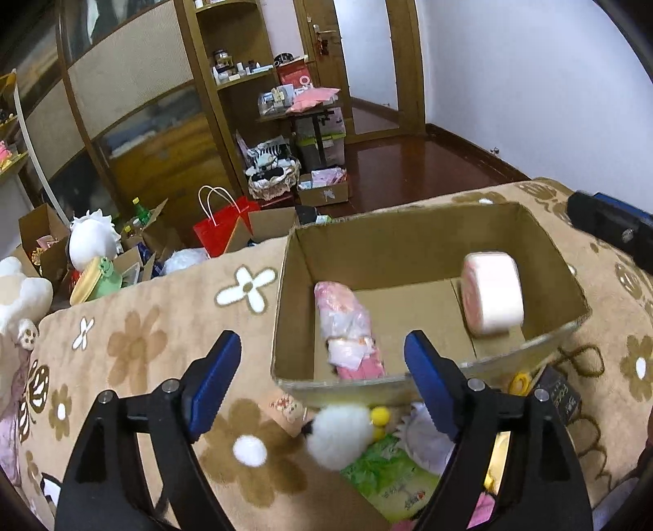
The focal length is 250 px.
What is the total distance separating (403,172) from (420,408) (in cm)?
149.6

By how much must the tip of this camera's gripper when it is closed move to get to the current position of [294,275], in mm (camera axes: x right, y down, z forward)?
(-24, -27, 85)

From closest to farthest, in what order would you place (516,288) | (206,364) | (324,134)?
1. (206,364)
2. (516,288)
3. (324,134)

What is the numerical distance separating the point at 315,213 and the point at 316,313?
32.08 inches

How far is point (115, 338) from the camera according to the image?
0.999ft

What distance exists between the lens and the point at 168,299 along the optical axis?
1.132 feet

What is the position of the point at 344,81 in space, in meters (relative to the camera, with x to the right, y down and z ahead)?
(0.151, -1.311, 1.421)

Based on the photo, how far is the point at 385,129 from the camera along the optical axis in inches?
70.57

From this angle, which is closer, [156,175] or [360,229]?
[360,229]

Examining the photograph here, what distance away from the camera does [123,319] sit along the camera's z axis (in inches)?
13.01

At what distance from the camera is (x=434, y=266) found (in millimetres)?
265

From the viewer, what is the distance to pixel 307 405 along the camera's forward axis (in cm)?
18.0

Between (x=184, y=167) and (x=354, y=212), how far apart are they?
0.916 metres

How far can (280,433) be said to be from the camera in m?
0.202

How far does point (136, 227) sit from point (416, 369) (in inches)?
46.28

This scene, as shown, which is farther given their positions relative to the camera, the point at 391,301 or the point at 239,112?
the point at 239,112

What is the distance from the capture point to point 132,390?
24.0cm

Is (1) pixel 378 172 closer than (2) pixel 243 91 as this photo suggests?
No

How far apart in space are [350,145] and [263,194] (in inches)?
41.08

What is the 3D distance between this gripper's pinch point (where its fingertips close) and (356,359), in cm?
8.5

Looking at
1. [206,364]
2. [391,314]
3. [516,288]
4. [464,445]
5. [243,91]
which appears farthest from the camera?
[243,91]

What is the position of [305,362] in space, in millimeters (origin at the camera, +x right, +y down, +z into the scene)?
(-15, 82, 208)

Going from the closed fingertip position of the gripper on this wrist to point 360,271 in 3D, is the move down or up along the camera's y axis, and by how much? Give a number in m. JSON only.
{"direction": "up", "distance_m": 0.030}

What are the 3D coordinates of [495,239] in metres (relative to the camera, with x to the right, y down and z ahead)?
(0.190, -0.031, 0.231)

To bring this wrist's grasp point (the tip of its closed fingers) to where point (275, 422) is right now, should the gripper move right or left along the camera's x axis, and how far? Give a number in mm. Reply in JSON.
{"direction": "left", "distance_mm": 46}

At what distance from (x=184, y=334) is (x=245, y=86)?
1.276 metres

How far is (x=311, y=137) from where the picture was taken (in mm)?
1306
